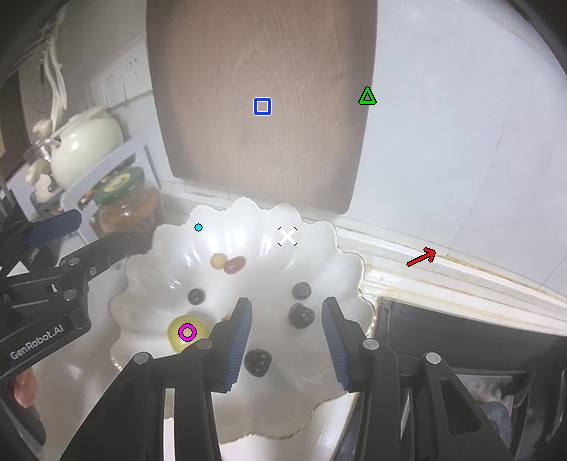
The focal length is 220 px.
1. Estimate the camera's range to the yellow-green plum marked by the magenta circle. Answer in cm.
About 18.8 centimetres.
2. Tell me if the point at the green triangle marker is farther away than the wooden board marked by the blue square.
no
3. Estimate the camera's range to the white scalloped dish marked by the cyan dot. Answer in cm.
Around 28.8 centimetres.
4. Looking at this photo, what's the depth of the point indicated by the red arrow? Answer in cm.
Maybe 25.7 centimetres.
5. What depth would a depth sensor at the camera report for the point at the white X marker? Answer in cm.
About 29.3 centimetres.
